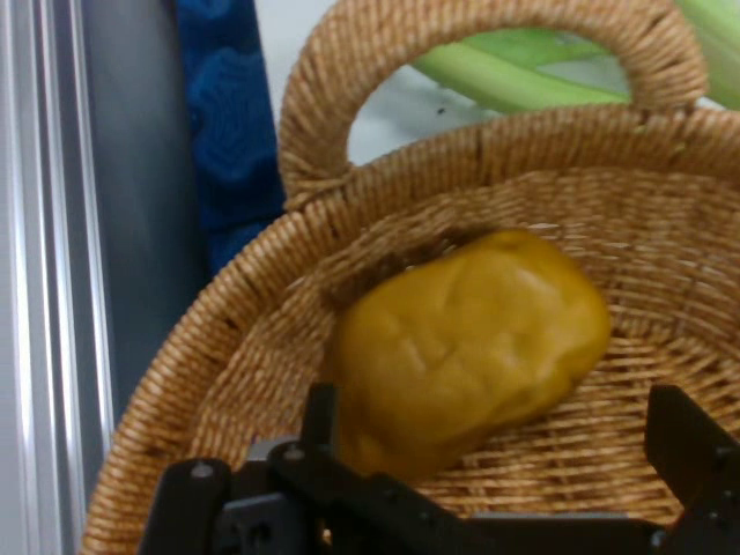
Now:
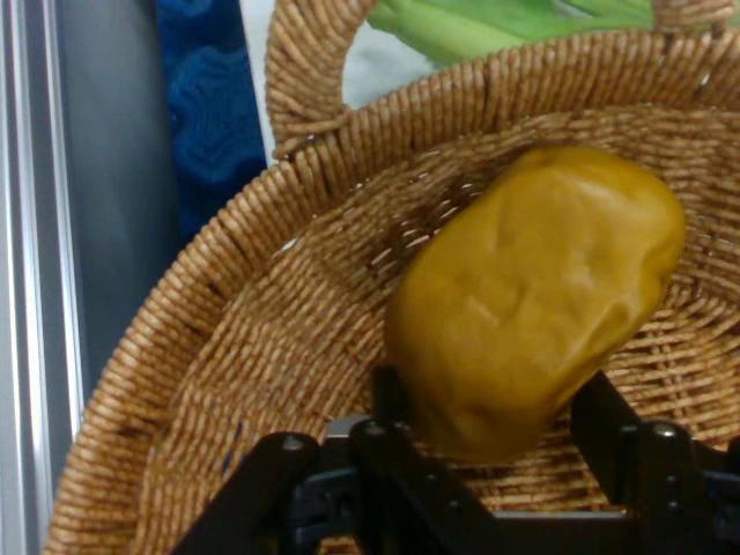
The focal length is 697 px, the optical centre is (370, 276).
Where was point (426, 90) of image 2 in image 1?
[424, 152]
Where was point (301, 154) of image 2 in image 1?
[310, 206]
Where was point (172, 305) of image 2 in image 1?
[193, 340]
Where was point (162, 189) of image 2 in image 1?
[183, 183]
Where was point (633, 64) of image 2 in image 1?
[612, 135]
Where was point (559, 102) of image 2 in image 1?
[546, 163]
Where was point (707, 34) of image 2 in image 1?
[679, 111]
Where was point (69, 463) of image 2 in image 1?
[102, 480]
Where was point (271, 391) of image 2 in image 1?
[281, 410]
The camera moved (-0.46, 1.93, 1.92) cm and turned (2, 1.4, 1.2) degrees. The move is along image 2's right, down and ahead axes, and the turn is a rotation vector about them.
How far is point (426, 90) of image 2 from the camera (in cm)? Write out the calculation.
In image 1: (424, 152)
Lens distortion: small
With the camera's turn undone = (424, 152) rotated by (-2, -1.4, -1.2) degrees = (404, 176)
Shift in y = 176 - 90 = 86 px
Pixels from centre = 176 - 276 = -100 px
Depth = (focal length * move down - pixels from centre * move ahead) / shift = (697 * 1.93 - (-100) * 1.92) / 86 = (1345.21 - (-192)) / 86 = 1537.21 / 86 = 17.9 cm
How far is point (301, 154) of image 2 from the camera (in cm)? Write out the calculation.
In image 1: (310, 206)
Lens distortion: small
With the camera's turn undone = (310, 206) rotated by (-2, -1.4, -1.2) degrees = (292, 232)
Shift in y = 232 - 154 = 78 px
Pixels from centre = 232 - 276 = -44 px
Depth = (focal length * move down - pixels from centre * move ahead) / shift = (697 * 1.93 - (-44) * 1.92) / 78 = (1345.21 - (-84.48)) / 78 = 1429.69 / 78 = 18.3 cm
